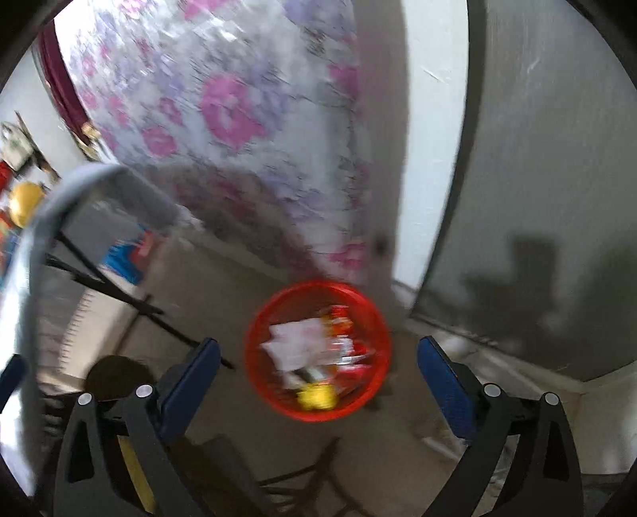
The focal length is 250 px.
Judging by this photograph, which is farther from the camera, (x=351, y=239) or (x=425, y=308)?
(x=425, y=308)

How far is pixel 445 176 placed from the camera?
23.9 cm

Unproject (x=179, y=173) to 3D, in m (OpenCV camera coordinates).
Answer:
(-0.298, -0.205, 0.426)

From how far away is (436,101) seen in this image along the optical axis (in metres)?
0.171

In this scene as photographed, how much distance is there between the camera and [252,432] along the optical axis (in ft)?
2.108

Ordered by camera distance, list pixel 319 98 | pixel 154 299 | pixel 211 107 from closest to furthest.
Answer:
pixel 319 98
pixel 211 107
pixel 154 299

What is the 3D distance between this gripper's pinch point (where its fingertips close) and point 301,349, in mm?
249

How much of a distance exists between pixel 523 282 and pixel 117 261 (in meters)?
1.485

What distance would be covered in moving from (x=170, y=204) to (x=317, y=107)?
0.212m

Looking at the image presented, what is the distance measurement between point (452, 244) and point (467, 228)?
50mm

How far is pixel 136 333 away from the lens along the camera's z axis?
2.893 ft

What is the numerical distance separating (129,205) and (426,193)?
0.364 metres

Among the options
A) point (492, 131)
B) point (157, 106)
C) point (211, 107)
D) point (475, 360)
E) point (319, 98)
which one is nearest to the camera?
point (319, 98)

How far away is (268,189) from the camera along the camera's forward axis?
29.4 centimetres

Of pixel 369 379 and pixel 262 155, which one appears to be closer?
pixel 262 155

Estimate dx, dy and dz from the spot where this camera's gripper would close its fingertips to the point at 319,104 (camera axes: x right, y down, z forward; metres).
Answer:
(-0.002, -0.163, 0.026)

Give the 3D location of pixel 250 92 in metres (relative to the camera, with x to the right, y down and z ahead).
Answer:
(-0.065, -0.164, 0.174)

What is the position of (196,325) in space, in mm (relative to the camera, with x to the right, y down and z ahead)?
(-499, 220, 879)

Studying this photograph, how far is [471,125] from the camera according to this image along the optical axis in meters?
0.195

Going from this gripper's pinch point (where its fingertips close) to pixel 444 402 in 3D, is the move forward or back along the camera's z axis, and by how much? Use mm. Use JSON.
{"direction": "back", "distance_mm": 54}

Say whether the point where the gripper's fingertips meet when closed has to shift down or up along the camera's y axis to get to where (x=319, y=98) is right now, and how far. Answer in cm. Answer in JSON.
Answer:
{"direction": "up", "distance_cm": 16.6}

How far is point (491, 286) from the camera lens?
0.388 metres

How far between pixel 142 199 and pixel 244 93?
158mm

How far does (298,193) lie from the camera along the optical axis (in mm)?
254

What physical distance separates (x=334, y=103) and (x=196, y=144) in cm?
25.9

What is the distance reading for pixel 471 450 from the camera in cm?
4.1

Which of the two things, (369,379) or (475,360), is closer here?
(369,379)
